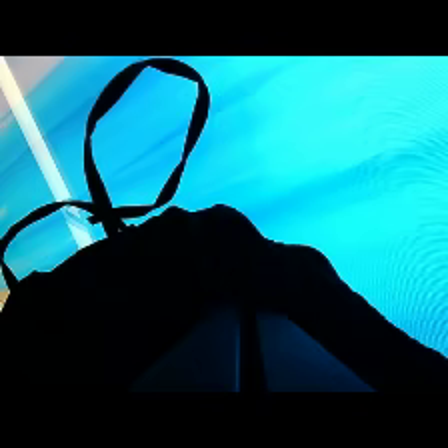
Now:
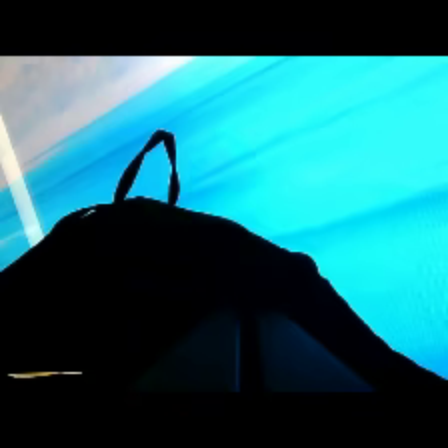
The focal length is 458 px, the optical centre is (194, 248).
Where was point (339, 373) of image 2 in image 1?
on the gripper
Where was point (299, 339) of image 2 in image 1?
on the gripper
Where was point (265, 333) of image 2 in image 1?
on the gripper
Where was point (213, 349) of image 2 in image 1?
on the gripper
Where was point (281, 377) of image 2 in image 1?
on the gripper
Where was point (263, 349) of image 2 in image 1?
on the gripper
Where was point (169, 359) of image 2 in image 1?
on the gripper
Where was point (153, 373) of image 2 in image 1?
on the gripper
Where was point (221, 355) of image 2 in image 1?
on the gripper
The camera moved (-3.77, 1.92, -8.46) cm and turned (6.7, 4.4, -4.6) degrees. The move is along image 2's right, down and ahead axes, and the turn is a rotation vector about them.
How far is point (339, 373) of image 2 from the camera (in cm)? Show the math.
Match in image 1: it moves with the camera, so can't triangulate
Depth by eye: about 10.6 cm
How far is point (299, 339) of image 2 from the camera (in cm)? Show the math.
Match in image 1: it moves with the camera, so can't triangulate
Depth by eye: about 12.5 cm
